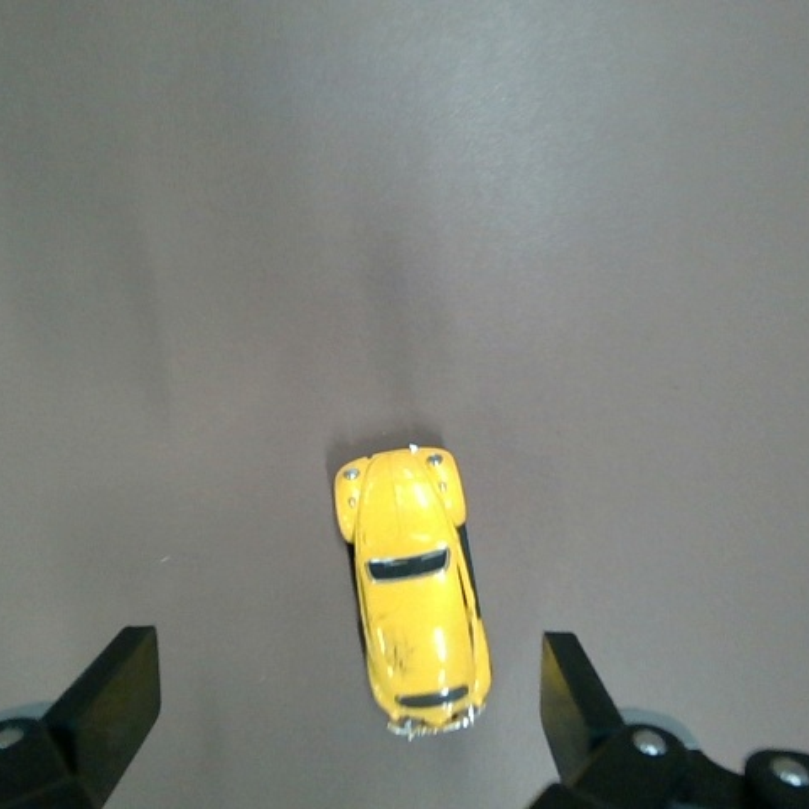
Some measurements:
How far is it, along the gripper's heading, from the fingertips to the yellow beetle car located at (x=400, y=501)? (Unit: cm) -> 6.6
am I lined up on the yellow beetle car to within 1 centimeter
Write 1 for yes and 0 for no. -> 0
